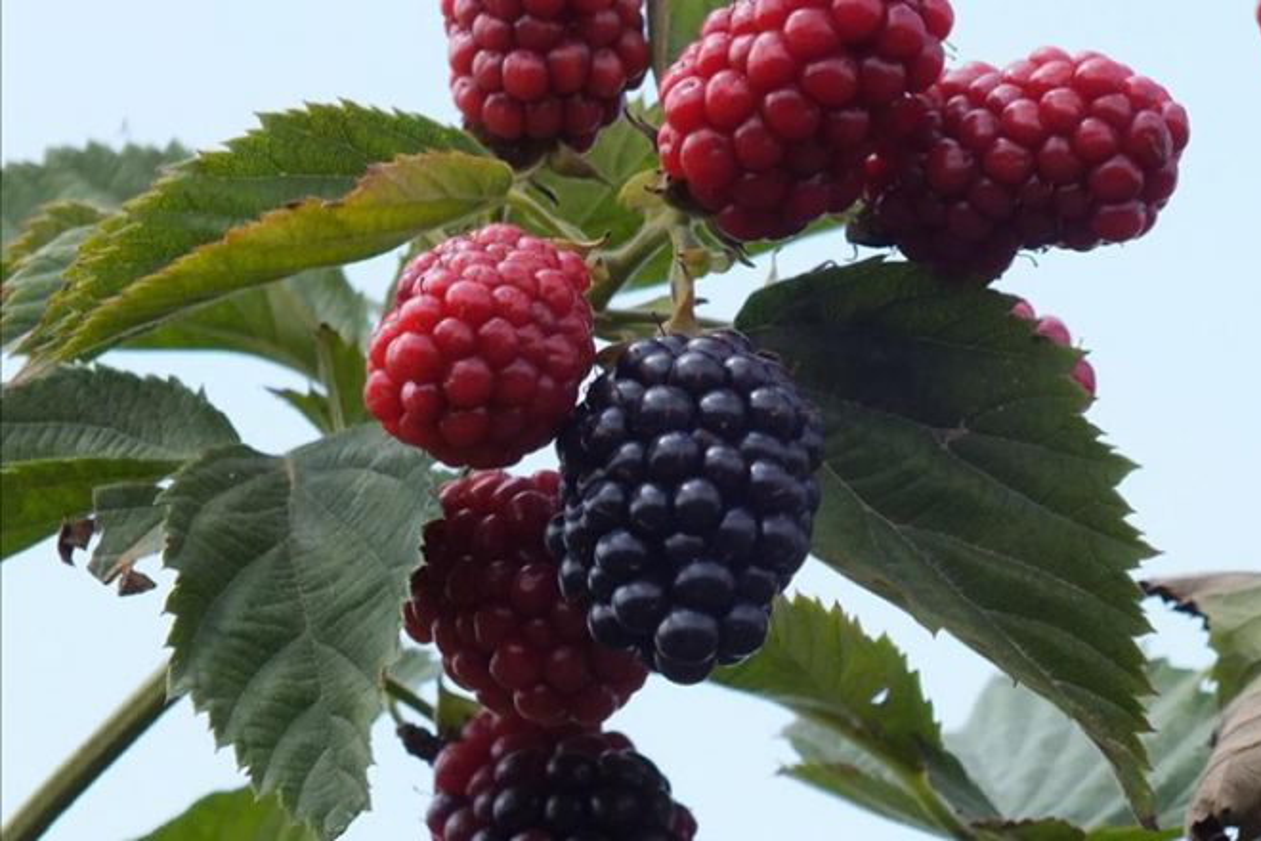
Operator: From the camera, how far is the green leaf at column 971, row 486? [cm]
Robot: 32.5 centimetres.
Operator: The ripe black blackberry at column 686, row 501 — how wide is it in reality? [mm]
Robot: 19 millimetres.
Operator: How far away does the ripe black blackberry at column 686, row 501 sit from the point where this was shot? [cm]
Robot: 30.0 centimetres.
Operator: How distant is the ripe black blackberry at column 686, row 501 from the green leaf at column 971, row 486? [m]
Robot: 0.034 metres.
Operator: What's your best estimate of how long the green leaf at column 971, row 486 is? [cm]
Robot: 5.3 centimetres.
